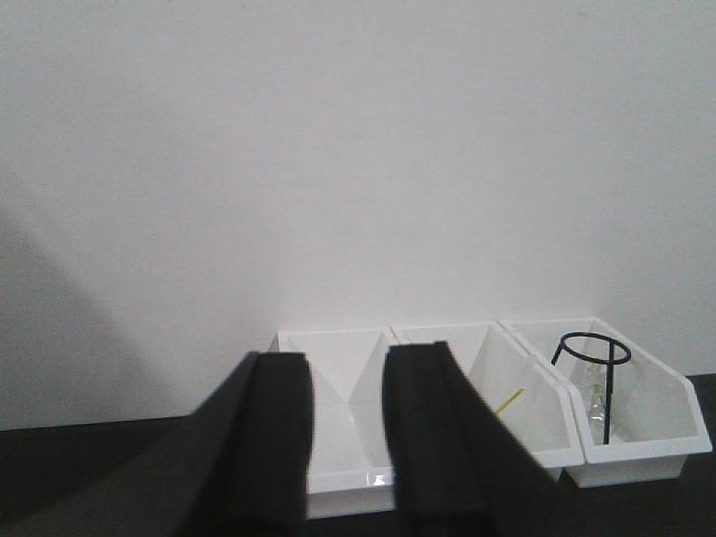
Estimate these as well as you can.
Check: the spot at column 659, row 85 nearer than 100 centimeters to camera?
yes
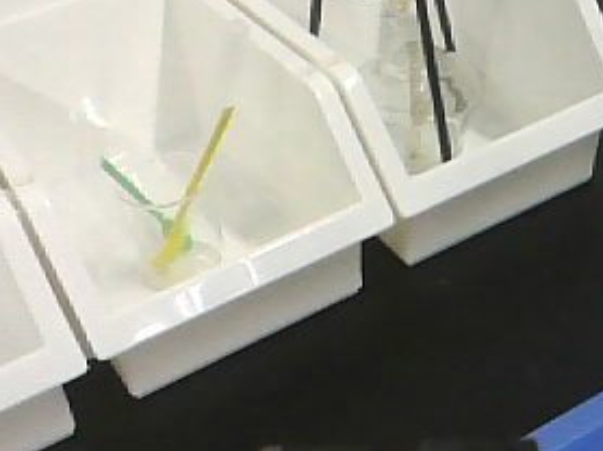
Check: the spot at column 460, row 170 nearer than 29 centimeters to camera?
no
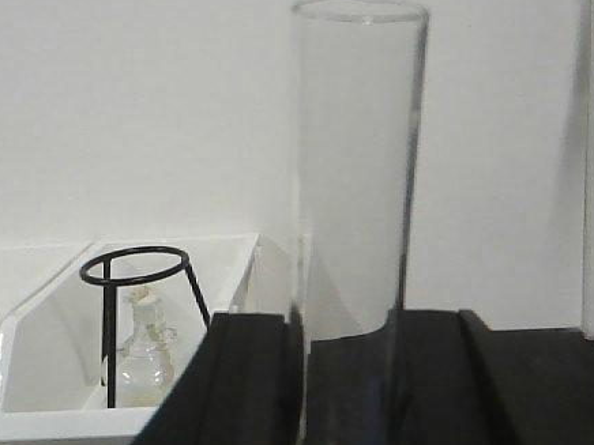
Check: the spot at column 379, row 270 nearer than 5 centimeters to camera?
no
